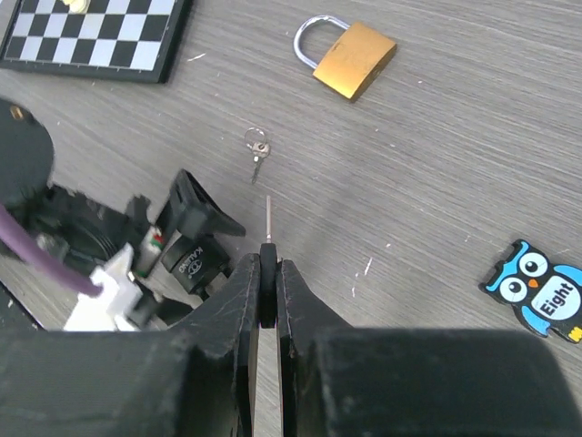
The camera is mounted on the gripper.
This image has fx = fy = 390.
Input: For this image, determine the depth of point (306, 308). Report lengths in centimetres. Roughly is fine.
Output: Around 9 centimetres
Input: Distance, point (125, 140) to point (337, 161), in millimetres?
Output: Around 267 millimetres
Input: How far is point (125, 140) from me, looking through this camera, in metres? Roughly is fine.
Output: Around 0.47 metres
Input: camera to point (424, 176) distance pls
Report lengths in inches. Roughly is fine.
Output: Around 14 inches
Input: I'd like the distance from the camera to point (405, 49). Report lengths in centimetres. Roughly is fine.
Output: Around 38 centimetres
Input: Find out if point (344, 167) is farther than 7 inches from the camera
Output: Yes
